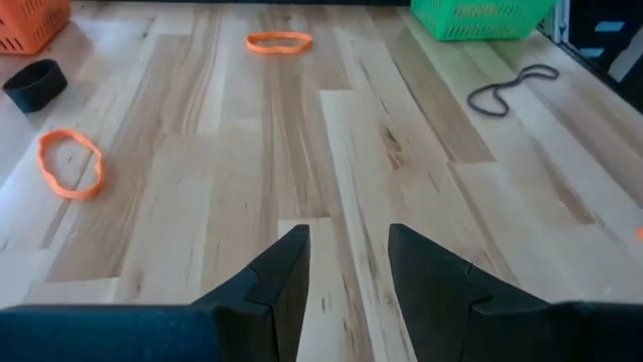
* **range to the green basket at 456,19 from gripper tips (cm):** 35.9
* **sideways and up-down end effector shift to the orange basket at 34,19 (cm; positive means right and up):** [-28.3, 9.7]
* **the orange basket at 34,19 observed depth (cm):** 30.5
